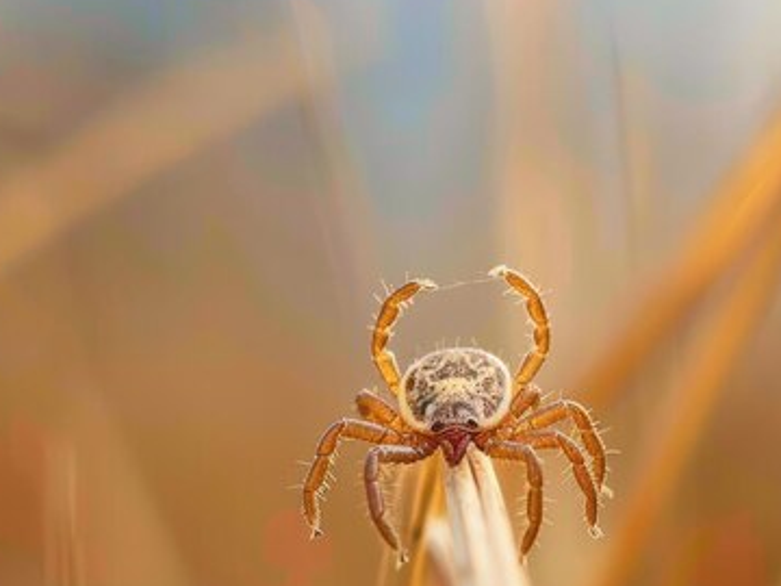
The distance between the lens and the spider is 0.08 metres.
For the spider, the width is 0.01 metres.
